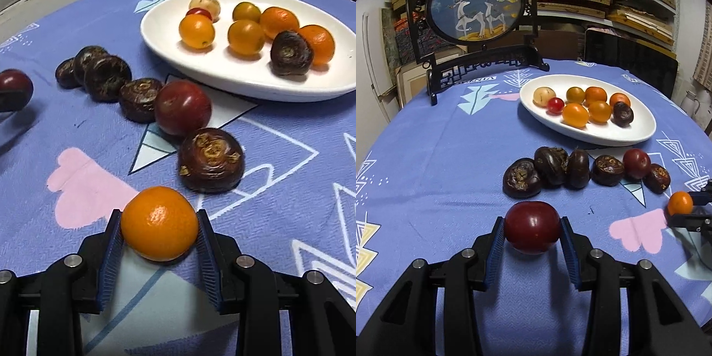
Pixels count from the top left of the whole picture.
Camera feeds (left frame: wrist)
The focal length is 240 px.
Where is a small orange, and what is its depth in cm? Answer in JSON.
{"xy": [159, 223], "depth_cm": 9.8}
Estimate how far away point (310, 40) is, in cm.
17.0
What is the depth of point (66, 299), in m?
0.058
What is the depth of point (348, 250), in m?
0.098
